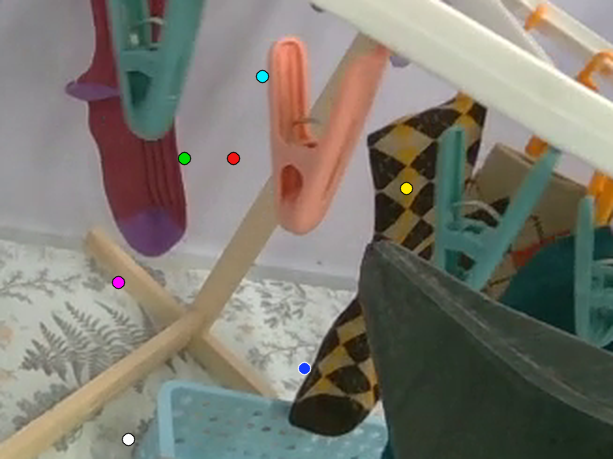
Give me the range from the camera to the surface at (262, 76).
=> 71.7 cm
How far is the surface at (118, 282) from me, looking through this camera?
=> 74.9 cm
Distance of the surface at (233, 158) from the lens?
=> 77.5 cm
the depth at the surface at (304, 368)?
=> 79.7 cm
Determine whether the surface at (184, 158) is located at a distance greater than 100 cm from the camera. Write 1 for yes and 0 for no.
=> 0
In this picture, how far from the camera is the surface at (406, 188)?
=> 52.4 cm
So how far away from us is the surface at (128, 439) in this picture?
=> 63.2 cm
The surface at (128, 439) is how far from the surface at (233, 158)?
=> 28.2 cm
